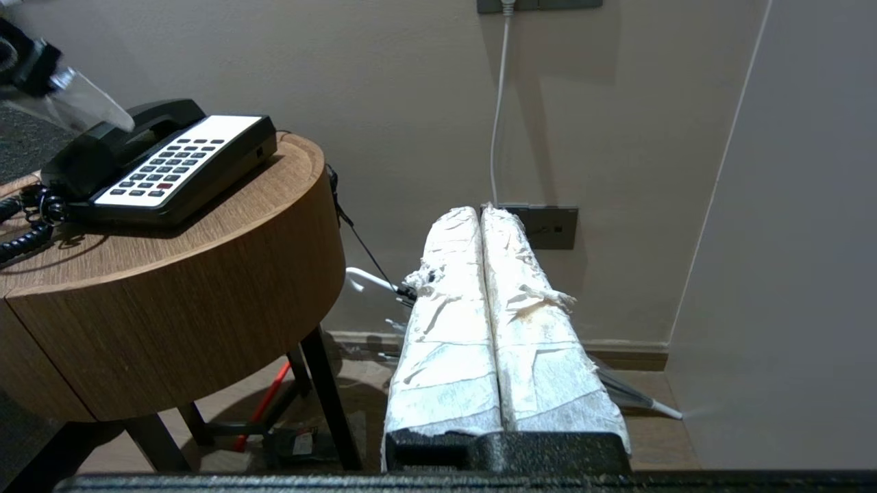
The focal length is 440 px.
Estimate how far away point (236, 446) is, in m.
0.924
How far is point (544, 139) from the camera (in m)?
0.722
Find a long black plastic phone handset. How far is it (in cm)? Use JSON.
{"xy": [90, 163], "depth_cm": 43.3}
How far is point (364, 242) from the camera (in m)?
0.895
